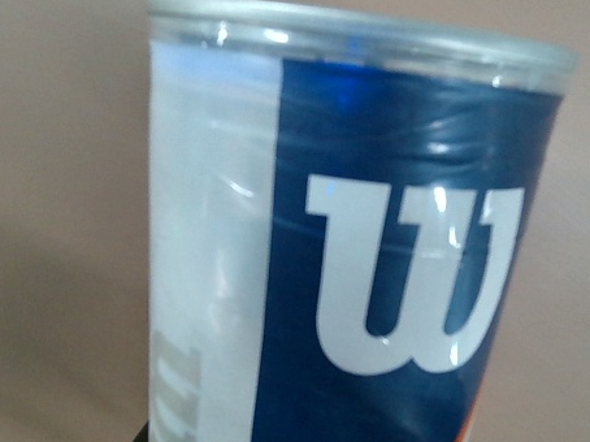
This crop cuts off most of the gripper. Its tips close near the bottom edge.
Input: How far does the camera sit from the can near 348,157?
A. 15 cm B. 8 cm
Output: B.
Input: Gripper needs to go left or right to reach the can near 348,157?
A. left B. right
Output: B.
Input: If I want the jaws centered on the can near 348,157 vertically in the wrist view, how far up or down do I go?
A. down: 8 cm B. up: 8 cm
Output: B.
